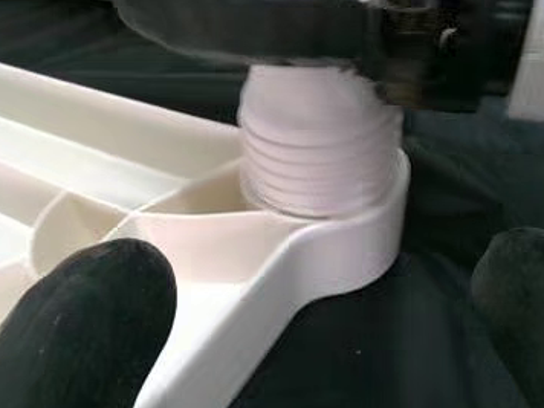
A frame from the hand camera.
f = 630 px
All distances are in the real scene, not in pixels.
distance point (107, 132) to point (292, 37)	0.16m
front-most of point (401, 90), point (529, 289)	point (529, 289)
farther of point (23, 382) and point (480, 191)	point (480, 191)
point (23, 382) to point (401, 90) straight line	0.11m
